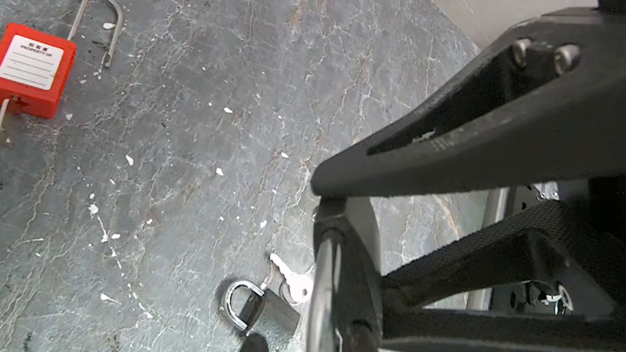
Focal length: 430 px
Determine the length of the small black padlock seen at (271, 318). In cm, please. Taking its longest dimension, the small black padlock seen at (271, 318) measures about 5 cm.
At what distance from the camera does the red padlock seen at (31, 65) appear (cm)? The range from the camera to the red padlock seen at (31, 65) is 26 cm.
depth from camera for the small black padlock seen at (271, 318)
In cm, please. The z-distance from the camera to the small black padlock seen at (271, 318) is 27 cm.
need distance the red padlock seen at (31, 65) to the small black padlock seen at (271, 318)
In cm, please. The distance separating the red padlock seen at (31, 65) and the small black padlock seen at (271, 318) is roughly 20 cm.
